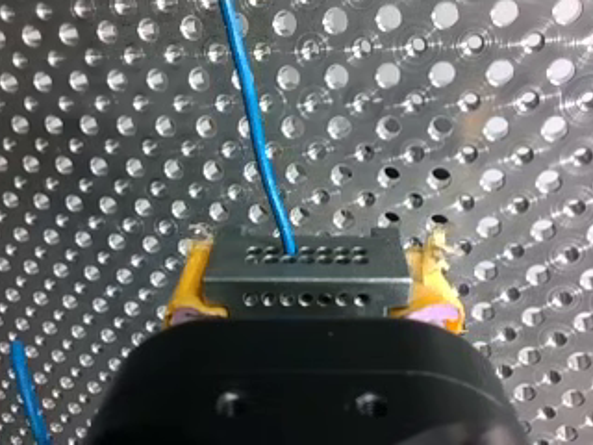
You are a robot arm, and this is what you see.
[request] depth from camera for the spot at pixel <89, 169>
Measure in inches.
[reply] roughly 11 in
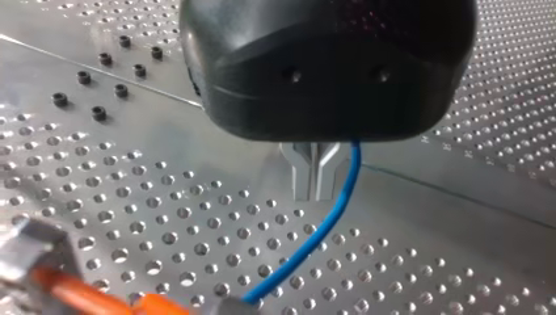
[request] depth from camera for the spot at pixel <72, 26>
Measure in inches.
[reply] roughly 14 in
